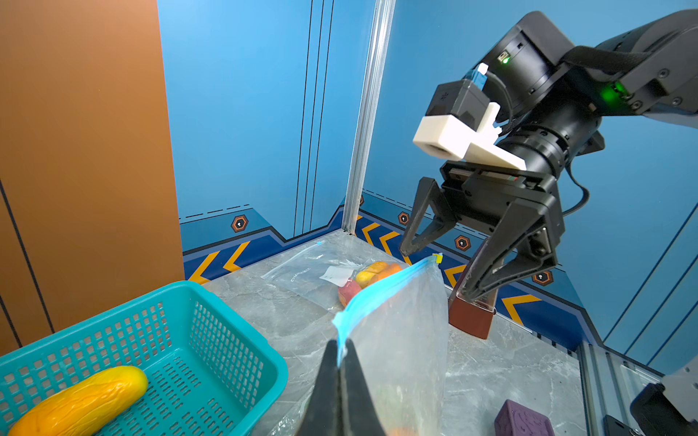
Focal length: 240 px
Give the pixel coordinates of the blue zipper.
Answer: column 381, row 291
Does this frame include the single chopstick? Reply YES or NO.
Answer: NO
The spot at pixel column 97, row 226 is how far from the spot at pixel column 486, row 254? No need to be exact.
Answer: 571 millimetres
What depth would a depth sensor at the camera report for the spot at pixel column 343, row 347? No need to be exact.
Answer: 84 millimetres
